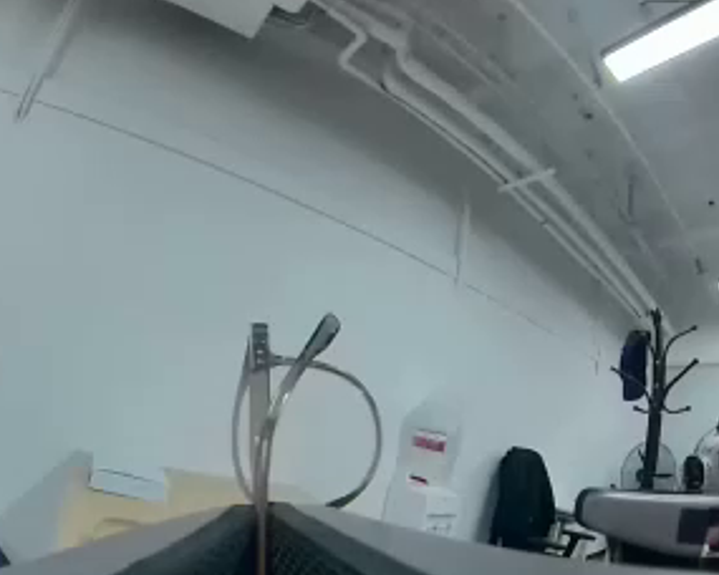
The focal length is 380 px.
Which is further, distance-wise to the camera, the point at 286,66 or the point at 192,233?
the point at 286,66

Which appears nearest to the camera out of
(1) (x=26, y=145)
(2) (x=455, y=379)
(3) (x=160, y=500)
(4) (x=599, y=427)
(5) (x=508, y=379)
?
(3) (x=160, y=500)

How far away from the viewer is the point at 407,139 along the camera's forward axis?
2.49 meters

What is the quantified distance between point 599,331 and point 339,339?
129.54 inches

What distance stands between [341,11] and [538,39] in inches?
59.92

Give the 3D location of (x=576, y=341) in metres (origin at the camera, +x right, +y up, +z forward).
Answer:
(2.035, -0.474, 3.500)

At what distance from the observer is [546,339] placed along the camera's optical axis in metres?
3.14

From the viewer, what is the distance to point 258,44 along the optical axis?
1939 mm

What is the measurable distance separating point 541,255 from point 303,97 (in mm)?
2363

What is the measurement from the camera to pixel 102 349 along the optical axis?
1225mm

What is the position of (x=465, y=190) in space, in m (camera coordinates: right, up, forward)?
(0.767, 0.687, 2.767)

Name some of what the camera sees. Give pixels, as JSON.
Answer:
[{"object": "glasses", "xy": [293, 407]}]

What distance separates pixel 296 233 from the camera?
185.2 centimetres

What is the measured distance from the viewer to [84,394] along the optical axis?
1154 mm

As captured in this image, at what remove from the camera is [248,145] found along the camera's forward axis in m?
1.78

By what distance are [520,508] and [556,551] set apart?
0.45 meters

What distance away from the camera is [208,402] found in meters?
1.45

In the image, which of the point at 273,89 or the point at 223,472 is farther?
the point at 273,89
